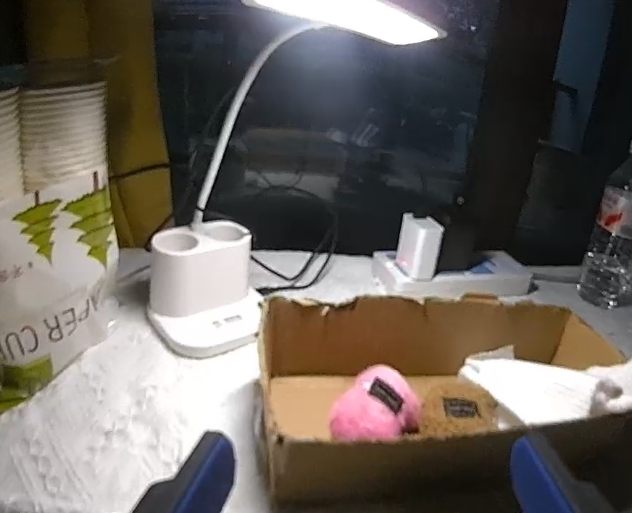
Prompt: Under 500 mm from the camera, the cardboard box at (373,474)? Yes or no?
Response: yes

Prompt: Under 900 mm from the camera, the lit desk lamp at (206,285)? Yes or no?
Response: yes

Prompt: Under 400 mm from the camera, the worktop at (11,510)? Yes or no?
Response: yes

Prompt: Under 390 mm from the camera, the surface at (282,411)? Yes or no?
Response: yes

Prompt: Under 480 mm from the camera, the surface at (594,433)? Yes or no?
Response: yes

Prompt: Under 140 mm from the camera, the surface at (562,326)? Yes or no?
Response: no

